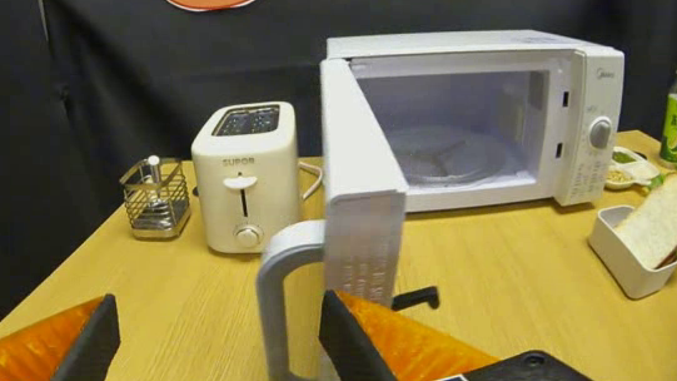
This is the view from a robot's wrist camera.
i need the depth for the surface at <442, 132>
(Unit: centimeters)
Around 64.3cm.
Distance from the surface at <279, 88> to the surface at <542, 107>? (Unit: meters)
Somewhere around 0.504m.
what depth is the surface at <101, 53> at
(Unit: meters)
The camera is 0.665m from the surface at <101, 53>.
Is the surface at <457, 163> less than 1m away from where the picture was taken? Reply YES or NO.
YES.
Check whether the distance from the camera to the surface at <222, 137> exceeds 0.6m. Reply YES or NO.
NO.
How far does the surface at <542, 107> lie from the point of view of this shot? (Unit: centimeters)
About 47.4cm from the camera.
